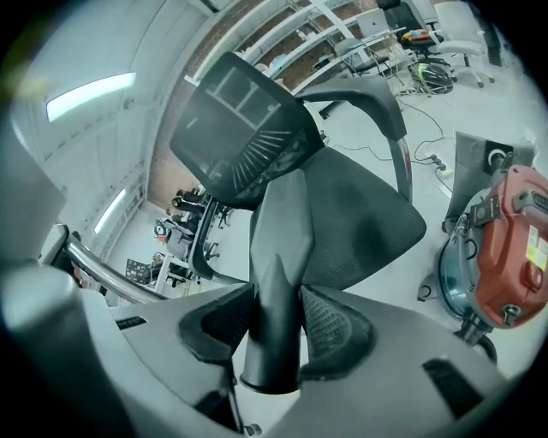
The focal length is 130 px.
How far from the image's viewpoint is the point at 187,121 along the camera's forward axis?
1.326 feet

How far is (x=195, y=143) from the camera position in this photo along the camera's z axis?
1.463ft

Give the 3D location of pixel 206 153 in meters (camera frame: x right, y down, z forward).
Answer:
(-0.289, -0.288, 0.463)

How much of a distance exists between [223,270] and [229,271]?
0.240 meters

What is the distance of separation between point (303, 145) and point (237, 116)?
0.863 ft

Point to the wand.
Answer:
(104, 274)

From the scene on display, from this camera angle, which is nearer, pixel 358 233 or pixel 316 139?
pixel 358 233

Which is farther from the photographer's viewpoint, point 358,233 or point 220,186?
point 220,186

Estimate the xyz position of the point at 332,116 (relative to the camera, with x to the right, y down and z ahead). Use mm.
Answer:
(820, -1559, 1506)

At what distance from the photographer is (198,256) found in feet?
1.172

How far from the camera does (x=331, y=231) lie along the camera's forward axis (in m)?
0.286

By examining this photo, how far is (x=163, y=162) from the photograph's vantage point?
9.685ft

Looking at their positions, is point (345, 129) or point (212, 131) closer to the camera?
point (212, 131)

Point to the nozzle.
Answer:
[281, 265]

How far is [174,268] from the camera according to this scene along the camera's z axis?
8.137 feet

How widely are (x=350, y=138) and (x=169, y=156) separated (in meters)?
4.306

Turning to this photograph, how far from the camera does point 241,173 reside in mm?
496

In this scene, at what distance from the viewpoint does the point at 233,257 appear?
71.17 inches

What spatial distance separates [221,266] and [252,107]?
6.908 ft
